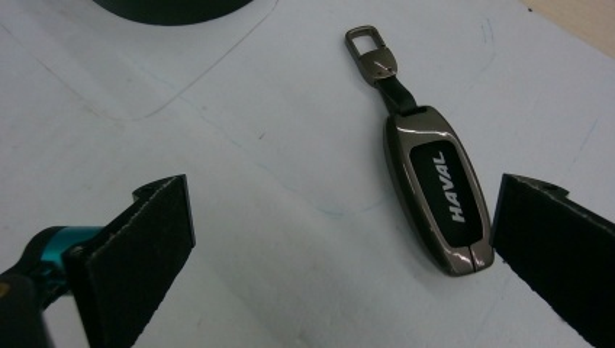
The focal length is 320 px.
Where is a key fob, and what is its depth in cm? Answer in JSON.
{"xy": [437, 186], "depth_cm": 15.4}
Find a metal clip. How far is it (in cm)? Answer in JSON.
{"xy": [376, 63], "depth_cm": 18.5}
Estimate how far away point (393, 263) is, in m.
0.157
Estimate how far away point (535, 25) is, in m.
0.209
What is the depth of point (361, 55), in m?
0.187
